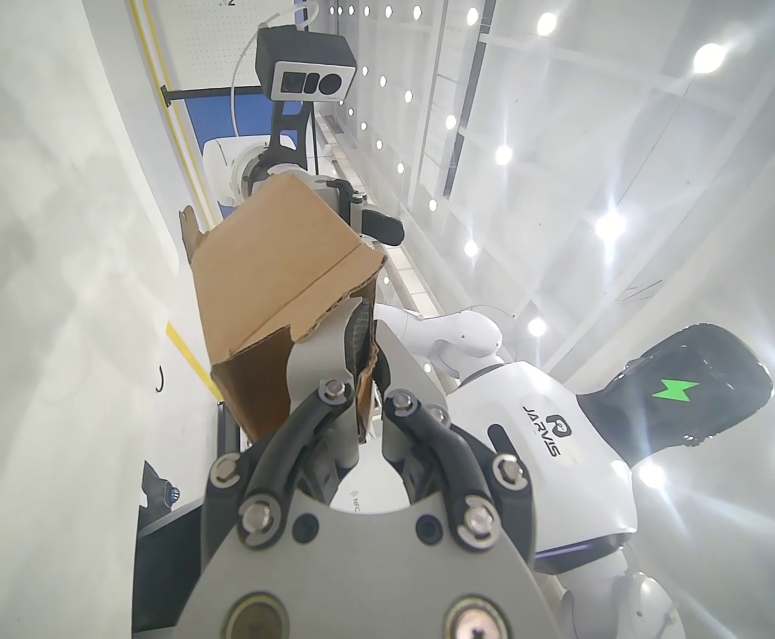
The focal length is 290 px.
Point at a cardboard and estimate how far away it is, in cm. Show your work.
Position in the image: (273, 269)
Edge pixels: (206, 346), (330, 208)
Size in the image = √((330 − 206)² + (346 − 208)²) = 186 px
Real size ≈ 8.0 cm
Distance = focal length × real size ÷ size in the image = 290 × 8.0 ÷ 186 = 12.5 cm
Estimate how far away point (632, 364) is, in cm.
47.8
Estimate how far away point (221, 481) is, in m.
0.07
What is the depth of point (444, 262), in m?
6.05
